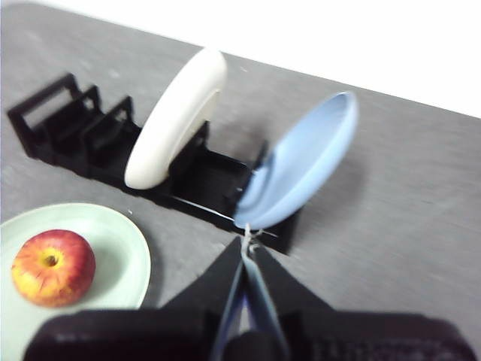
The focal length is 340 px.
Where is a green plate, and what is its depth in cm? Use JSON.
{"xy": [117, 242], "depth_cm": 40.3}
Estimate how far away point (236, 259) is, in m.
0.107
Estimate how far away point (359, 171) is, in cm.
53.2
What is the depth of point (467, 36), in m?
0.591
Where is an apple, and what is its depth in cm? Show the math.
Pixel: (54, 265)
Edges: (53, 230), (53, 306)
Span in pixels = 306 - 230 = 76 px
Physical span: about 7.1 cm
Depth = focal length * physical span / span in pixels = 340 * 7.1 / 76 = 31.8 cm
